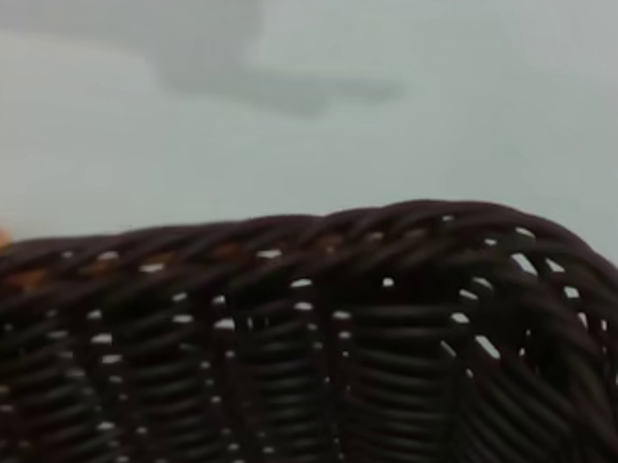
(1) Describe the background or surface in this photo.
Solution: The background is a plain, pale whitish-green surface with a soft grey shadow on it.
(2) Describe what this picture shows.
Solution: A close view of the braided rim and woven side of a dark brown wicker item, likely a basket, against a pale surface with a faint shadow.
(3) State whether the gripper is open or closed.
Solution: No gripper fingers can be made out in this photo, so it's not possible to tell whether it is open or closed.
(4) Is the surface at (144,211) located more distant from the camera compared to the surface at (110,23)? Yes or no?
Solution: no
